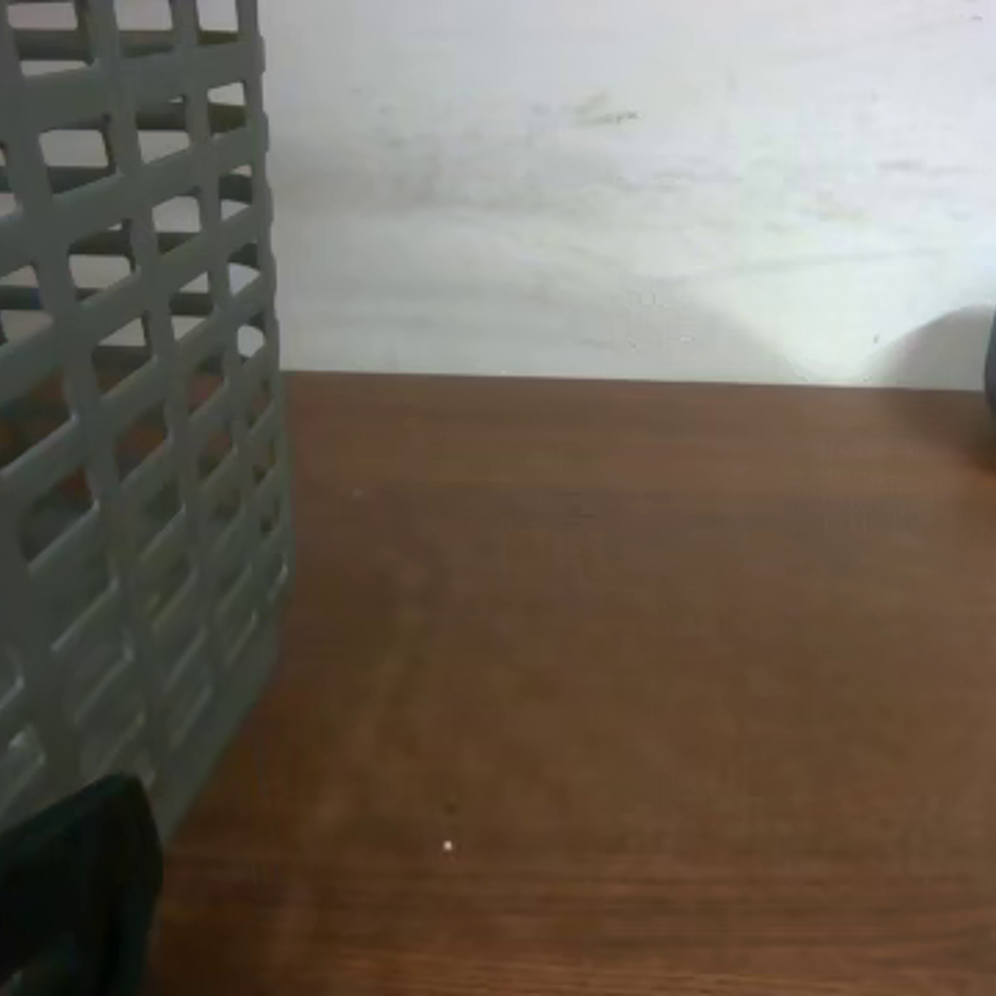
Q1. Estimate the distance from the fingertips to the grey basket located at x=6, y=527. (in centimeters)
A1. ~14.8 cm

